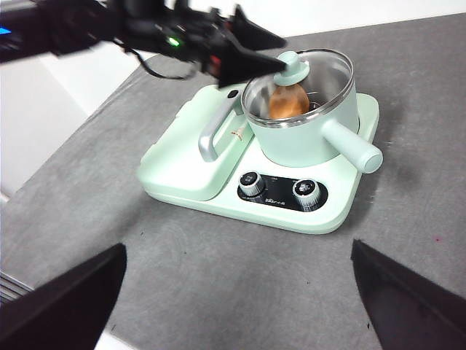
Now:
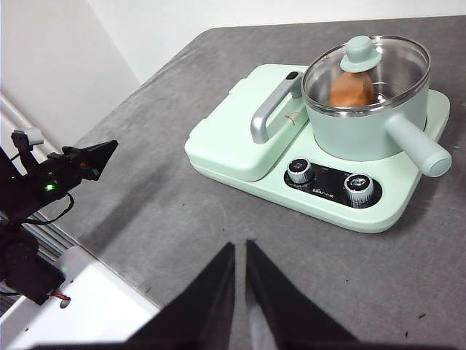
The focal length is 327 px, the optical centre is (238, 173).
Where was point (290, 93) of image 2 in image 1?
[233, 111]
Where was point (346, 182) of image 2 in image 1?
[294, 189]
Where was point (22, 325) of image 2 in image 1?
out of view
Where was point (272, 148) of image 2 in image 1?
[223, 165]
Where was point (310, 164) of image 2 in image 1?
[260, 176]
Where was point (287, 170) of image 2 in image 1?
[239, 185]
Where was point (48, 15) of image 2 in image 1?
out of view
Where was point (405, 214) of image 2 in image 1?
[353, 211]
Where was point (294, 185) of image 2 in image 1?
[248, 198]
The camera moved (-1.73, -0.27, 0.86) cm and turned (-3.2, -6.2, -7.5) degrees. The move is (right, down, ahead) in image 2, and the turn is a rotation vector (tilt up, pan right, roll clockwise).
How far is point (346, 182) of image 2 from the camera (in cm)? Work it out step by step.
Match in image 1: (294, 189)
Lens distortion: small
Corrected for the turn = (294, 189) rotated by (3.2, 6.2, 7.5) degrees = (330, 181)
Parallax in x = 330 - 346 = -16 px
Pixels from centre = 330 - 238 = 92 px
Depth = (focal length * move right - pixels from centre * move ahead) / parallax = (327 * (-1.73) - 92 * 0.86) / (-16) = (-565.71 - 79.12) / (-16) = -644.83 / (-16) = 40.3 cm
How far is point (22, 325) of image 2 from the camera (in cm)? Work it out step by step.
Match in image 1: out of view, so can't triangulate
Estimated depth ≈ 52.8 cm
